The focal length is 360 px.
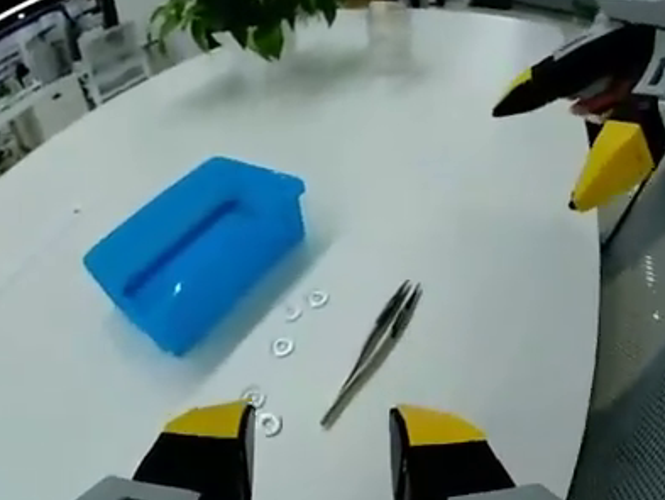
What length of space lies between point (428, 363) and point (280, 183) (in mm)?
185

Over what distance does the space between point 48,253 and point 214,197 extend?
251mm

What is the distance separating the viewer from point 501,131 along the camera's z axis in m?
0.418

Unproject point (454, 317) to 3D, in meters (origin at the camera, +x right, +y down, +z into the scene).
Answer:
(0.085, 0.048, 0.237)

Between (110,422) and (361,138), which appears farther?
(361,138)

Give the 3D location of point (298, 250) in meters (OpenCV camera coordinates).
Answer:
(-0.029, 0.000, 0.304)

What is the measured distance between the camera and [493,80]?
561mm

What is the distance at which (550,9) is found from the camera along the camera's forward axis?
4181 millimetres

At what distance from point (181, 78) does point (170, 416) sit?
0.905m

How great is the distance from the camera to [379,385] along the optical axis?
0.686 feet

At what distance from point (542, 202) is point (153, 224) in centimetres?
37.2

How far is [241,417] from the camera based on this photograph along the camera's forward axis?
93 millimetres

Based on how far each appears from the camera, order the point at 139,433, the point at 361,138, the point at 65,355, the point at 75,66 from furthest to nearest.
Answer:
the point at 75,66, the point at 361,138, the point at 65,355, the point at 139,433

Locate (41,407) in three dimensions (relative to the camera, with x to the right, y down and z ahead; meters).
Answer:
(-0.239, 0.135, 0.202)

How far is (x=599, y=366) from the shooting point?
0.195 metres

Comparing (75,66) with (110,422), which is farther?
(75,66)

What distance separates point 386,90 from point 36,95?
8.150 ft

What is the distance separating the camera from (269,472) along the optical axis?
0.576 feet

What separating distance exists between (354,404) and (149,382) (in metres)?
0.146

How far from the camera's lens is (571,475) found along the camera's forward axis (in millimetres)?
142

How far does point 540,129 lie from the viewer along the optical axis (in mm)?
415

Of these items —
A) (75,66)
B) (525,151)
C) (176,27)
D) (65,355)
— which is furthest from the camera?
(75,66)

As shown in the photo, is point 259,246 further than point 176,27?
No
